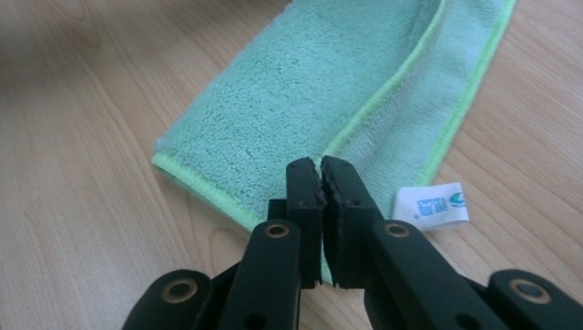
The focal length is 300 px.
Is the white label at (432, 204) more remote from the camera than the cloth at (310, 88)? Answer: no
